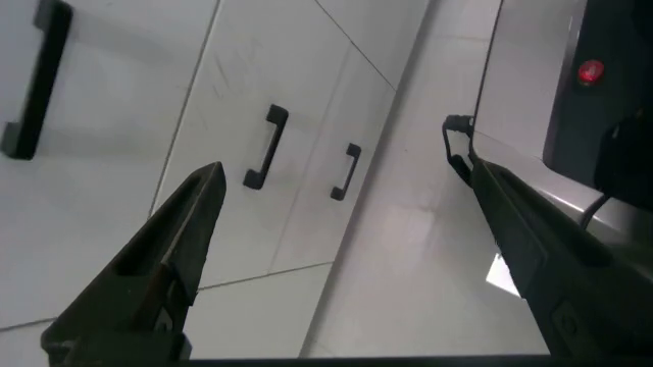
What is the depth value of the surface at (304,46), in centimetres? Around 39.2 centimetres.
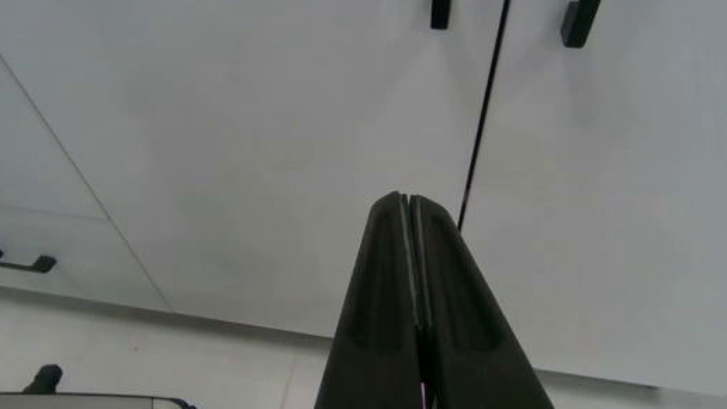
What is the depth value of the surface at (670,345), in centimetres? Around 50.8 centimetres.
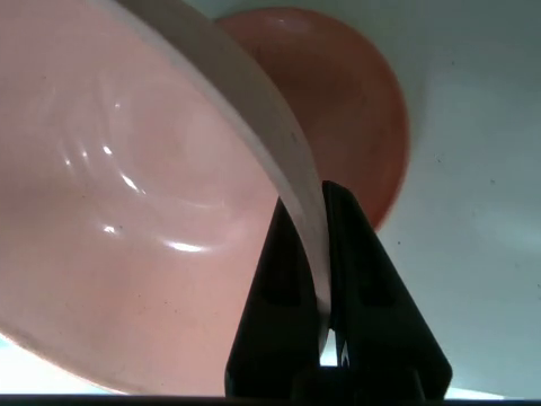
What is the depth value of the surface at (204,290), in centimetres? Around 16.2 centimetres.
